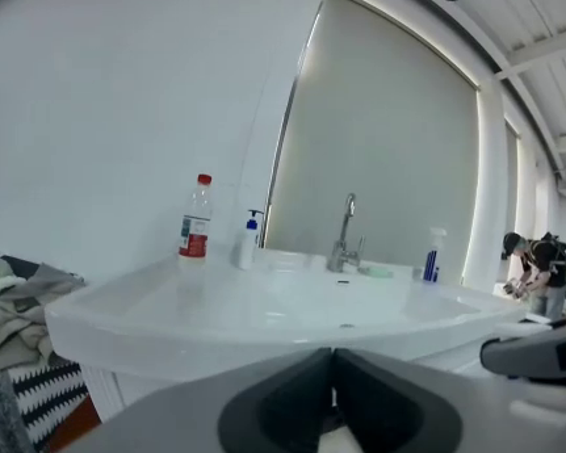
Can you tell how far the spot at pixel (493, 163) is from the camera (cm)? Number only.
99.5

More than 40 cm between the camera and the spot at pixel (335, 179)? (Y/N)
Y

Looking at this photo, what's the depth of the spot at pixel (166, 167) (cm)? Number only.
60.2

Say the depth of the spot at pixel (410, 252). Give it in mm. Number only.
951

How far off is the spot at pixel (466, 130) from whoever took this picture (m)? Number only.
1.050

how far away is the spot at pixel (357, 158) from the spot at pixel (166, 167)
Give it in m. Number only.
0.784

